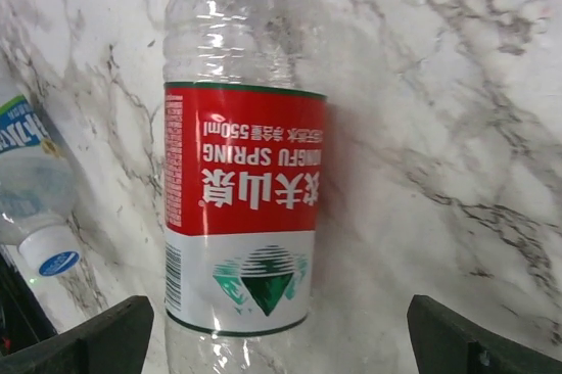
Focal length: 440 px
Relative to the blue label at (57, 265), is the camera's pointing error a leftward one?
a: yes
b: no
b
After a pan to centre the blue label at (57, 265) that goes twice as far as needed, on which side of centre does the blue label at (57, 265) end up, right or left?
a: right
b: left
a
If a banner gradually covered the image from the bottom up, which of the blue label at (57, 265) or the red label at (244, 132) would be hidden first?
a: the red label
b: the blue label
b
